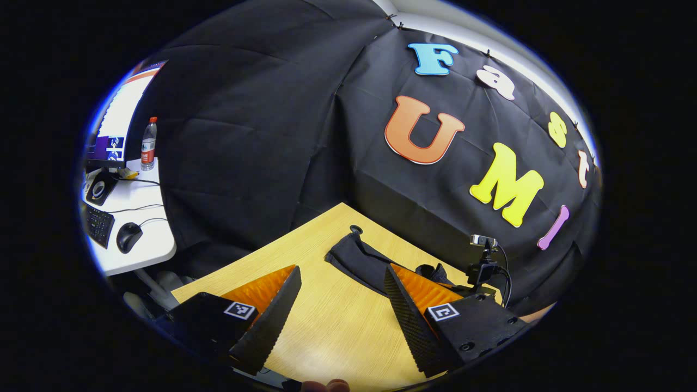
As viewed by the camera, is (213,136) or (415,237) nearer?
(213,136)

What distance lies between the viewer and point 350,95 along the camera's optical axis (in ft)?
2.239

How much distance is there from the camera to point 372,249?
0.568 metres

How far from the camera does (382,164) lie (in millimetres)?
733

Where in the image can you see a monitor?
(122, 117)

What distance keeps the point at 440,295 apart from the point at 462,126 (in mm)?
762

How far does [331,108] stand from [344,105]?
0.068 m

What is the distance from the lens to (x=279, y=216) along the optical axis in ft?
3.036

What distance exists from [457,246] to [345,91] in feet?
3.214

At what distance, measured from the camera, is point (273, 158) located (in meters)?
0.733

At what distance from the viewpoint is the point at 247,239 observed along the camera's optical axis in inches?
34.12

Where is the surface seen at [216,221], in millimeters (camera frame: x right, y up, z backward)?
(-675, -129, -710)

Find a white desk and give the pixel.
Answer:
(142, 239)

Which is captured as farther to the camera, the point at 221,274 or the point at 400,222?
the point at 400,222

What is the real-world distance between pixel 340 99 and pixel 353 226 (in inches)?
26.08

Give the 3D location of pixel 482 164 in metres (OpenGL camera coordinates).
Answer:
(0.559, 0.163, -0.552)

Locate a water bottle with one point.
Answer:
[148, 144]

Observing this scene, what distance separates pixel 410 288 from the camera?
3.88 inches

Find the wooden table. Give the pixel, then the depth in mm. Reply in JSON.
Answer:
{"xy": [337, 326], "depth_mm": 256}

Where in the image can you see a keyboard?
(98,225)

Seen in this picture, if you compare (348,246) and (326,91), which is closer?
(348,246)

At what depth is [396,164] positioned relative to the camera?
0.710 m
